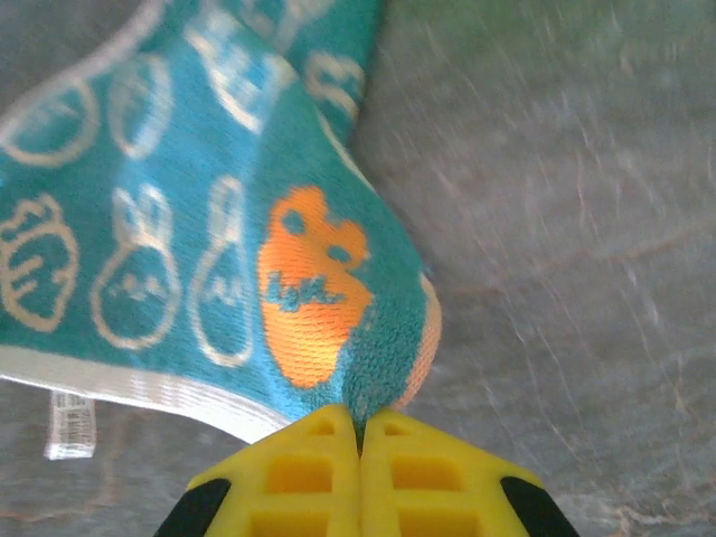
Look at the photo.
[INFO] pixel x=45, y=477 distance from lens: 0.225 meters
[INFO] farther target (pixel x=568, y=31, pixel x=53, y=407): Pixel x=53, y=407
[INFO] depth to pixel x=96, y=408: 0.218 meters
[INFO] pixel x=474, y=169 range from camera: 0.170 meters
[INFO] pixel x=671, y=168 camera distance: 0.150 meters
